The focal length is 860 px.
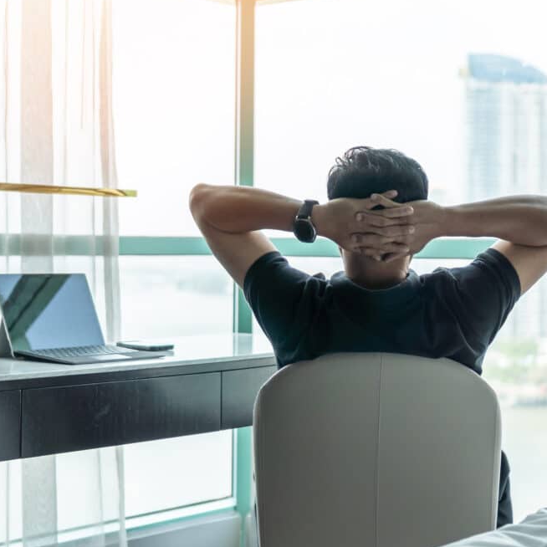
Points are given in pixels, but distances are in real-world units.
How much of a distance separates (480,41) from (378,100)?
15.0 inches

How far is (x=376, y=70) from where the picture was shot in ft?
9.55

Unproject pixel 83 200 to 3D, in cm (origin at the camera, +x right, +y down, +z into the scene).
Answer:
(-56, -21, 252)

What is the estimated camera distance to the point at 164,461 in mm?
2951

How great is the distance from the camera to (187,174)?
9.89ft

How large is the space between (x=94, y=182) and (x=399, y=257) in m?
1.31

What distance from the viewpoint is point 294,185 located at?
3.04 meters

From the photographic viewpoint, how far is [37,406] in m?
1.91

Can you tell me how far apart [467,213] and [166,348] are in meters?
1.02

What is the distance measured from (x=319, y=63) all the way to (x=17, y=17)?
1.06 metres

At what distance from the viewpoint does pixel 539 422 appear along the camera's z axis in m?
2.78

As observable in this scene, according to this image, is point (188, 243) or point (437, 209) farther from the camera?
point (188, 243)

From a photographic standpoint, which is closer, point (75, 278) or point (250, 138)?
point (75, 278)

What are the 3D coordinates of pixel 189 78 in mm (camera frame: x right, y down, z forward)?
(-293, -681, 2995)

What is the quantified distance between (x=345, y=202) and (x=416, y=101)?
1.47 m

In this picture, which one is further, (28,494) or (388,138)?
(388,138)

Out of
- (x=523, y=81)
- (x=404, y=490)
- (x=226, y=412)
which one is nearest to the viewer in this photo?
(x=404, y=490)

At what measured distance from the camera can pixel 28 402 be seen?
1.90 metres

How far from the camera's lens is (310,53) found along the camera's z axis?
300cm

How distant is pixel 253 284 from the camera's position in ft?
4.90

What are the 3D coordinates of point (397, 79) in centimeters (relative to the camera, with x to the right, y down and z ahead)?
(42, -65, 289)

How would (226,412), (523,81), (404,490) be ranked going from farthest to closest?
(523,81)
(226,412)
(404,490)

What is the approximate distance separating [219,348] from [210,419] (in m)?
0.27
